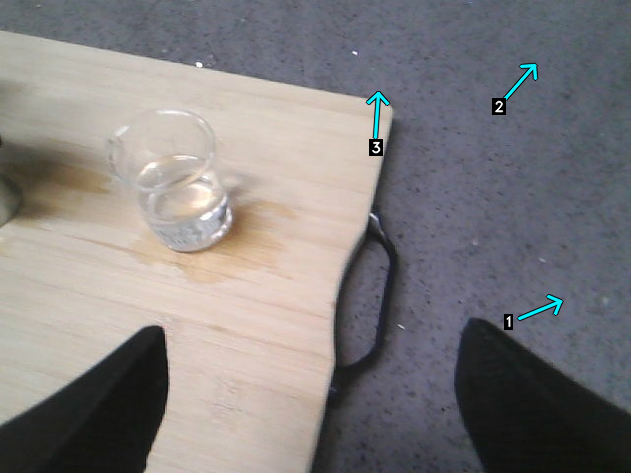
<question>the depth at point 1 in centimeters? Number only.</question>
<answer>26.3</answer>
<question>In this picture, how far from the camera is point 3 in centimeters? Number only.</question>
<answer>34.9</answer>
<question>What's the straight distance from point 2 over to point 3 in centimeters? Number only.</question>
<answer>12.3</answer>
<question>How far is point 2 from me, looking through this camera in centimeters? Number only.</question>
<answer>36.4</answer>
